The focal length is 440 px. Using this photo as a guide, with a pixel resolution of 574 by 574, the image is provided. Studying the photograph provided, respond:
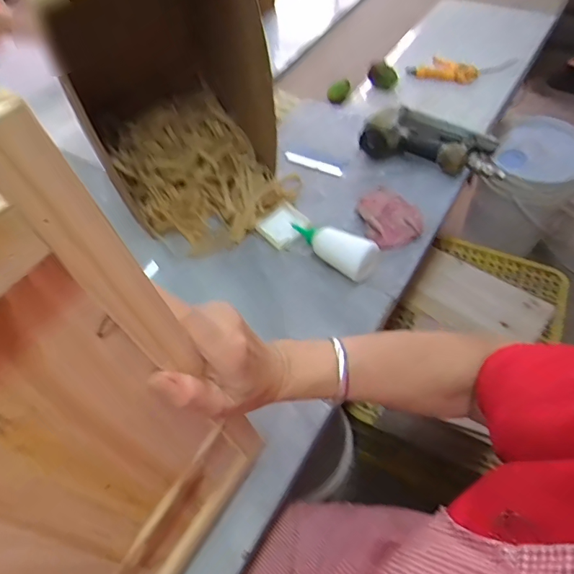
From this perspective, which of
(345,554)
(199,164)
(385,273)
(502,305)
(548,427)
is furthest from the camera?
(502,305)

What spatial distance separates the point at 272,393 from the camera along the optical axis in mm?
357

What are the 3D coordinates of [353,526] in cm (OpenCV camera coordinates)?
(8.8, 31.4, 57.1)

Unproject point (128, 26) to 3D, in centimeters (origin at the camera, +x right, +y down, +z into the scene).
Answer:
(-24.7, -40.7, 67.9)

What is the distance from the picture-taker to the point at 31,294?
18.7cm

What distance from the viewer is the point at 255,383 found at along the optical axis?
318mm

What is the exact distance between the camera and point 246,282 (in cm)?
70.4

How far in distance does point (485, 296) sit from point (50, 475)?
106.7cm

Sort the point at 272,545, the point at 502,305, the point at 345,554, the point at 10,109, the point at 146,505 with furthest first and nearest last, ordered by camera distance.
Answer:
1. the point at 502,305
2. the point at 272,545
3. the point at 345,554
4. the point at 146,505
5. the point at 10,109

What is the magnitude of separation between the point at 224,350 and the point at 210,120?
0.632 meters

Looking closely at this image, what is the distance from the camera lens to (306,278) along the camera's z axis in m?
0.689

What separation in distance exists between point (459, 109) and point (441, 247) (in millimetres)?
413

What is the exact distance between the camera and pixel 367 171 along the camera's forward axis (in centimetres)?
82.0

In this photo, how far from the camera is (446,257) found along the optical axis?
1.156 m

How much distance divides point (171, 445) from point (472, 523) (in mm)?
230

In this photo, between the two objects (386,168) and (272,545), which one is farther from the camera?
(386,168)

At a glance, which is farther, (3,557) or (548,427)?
(548,427)

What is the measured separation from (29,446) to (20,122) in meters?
0.160

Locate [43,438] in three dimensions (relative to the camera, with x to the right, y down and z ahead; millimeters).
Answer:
(-127, 79, 227)

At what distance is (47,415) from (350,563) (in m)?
0.450

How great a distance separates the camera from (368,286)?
673 mm

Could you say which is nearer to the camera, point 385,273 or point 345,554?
point 345,554

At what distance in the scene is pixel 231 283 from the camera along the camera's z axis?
0.707m
